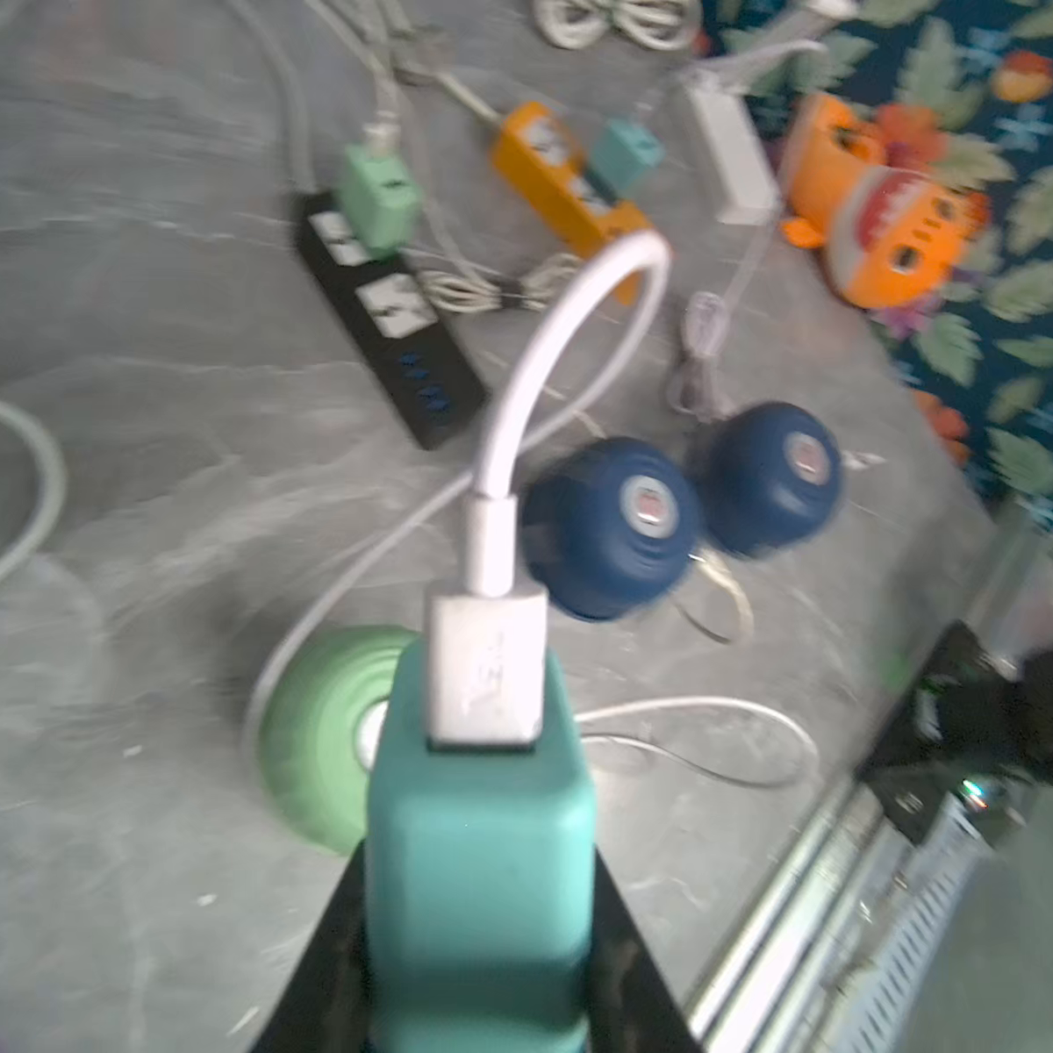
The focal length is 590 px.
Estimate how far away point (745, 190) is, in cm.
56.1
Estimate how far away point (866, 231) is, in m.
0.563
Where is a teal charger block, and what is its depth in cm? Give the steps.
Pixel: (481, 824)
Opposite edges: (365, 845), (593, 849)
Span in the image = √((593 - 365)² + (849 - 845)²) = 228 px
Physical span ≈ 2.5 cm
Distance = focal length · physical span / span in the image = 590 · 2.5 / 228 = 6.5 cm
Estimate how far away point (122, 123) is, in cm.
35.8
